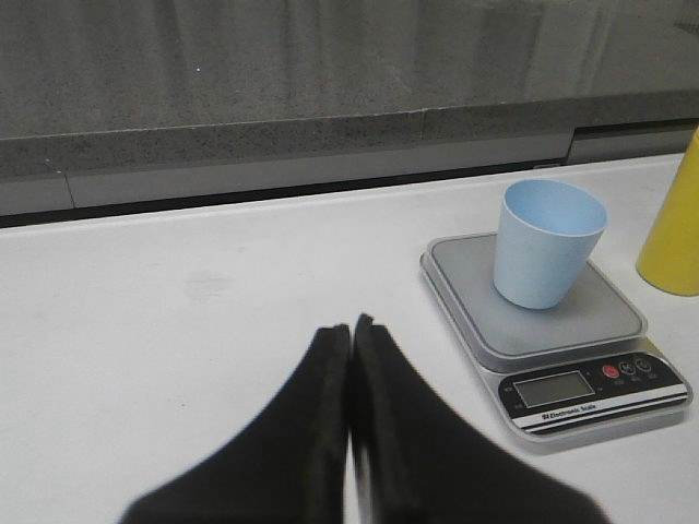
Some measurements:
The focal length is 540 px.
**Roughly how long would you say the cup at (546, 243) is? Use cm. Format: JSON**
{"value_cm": 10.1}

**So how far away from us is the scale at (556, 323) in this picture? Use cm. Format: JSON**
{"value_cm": 41.4}

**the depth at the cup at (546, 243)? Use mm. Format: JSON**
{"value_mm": 373}

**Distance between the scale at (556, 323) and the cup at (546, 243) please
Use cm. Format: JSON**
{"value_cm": 7.7}

